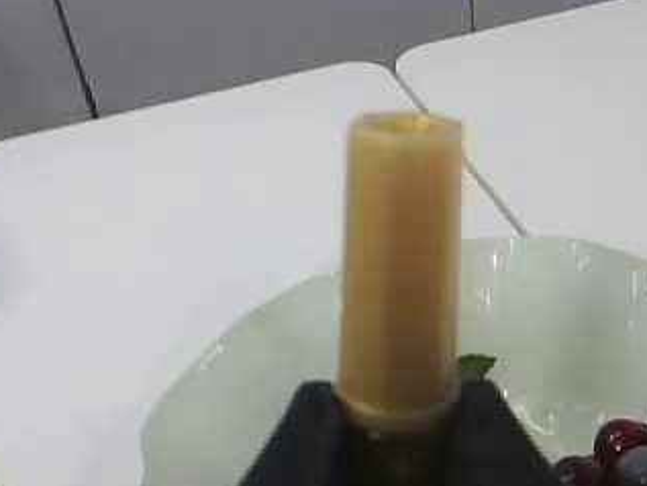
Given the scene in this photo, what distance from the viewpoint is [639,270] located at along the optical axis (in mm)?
366

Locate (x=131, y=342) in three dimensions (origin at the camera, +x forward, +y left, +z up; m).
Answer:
(0.465, 0.086, -0.045)

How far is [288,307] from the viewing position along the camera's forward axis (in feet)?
1.25

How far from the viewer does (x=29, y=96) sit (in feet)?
3.40

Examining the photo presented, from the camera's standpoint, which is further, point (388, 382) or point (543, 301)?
point (543, 301)

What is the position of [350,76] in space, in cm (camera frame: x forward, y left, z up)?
(66.6, -1.8, 11.2)

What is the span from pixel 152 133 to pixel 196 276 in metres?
0.17

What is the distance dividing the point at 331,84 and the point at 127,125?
0.13 m

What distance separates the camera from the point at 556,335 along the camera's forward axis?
38.0 centimetres

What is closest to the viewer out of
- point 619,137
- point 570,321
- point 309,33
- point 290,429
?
point 290,429

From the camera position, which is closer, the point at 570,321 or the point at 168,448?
the point at 168,448

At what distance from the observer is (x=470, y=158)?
22.06 inches

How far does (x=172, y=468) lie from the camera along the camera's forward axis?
32.0cm

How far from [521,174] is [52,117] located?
0.65 meters

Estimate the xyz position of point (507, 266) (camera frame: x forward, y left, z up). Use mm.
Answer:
(388, -72, -9)

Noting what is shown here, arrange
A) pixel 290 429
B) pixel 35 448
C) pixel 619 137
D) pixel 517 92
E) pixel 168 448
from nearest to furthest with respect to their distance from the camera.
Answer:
1. pixel 290 429
2. pixel 168 448
3. pixel 35 448
4. pixel 619 137
5. pixel 517 92

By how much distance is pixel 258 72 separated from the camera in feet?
3.58

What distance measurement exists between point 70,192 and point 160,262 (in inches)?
4.07

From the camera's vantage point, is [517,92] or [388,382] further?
[517,92]

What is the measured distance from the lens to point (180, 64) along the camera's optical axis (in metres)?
1.06

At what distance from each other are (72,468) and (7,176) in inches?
10.32

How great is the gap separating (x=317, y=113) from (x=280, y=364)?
28.7 centimetres

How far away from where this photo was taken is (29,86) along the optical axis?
40.52 inches
